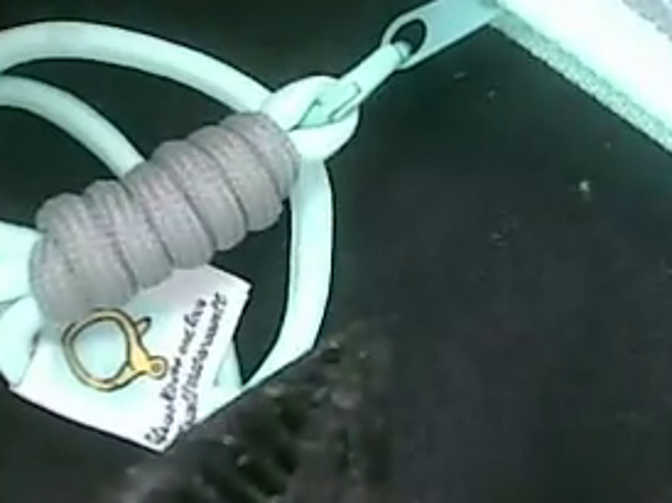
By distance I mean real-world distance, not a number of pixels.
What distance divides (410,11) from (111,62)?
0.047 m

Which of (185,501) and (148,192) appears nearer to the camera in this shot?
(185,501)

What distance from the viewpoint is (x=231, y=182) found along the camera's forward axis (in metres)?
0.154

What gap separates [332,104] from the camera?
0.158 m

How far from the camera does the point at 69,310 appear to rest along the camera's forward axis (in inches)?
6.27

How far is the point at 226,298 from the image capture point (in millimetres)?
184

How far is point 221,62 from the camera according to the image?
7.07 inches

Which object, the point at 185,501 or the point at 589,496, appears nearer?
the point at 185,501

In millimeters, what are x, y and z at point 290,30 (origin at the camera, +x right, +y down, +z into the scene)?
(-7, -35, 178)

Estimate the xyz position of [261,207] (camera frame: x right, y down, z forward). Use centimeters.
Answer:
(-1.0, -0.6, 15.6)

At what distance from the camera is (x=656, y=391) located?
18.6 cm

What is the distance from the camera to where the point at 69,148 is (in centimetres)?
18.2

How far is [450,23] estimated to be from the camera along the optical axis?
6.51 inches

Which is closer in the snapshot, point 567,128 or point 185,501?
point 185,501

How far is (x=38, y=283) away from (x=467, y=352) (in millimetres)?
69

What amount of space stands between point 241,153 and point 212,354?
0.144 feet

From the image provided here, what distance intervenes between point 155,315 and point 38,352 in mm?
19

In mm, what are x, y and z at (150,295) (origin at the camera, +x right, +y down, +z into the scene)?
(-29, 7, 183)

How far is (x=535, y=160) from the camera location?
18.0cm

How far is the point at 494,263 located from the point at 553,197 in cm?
1.5
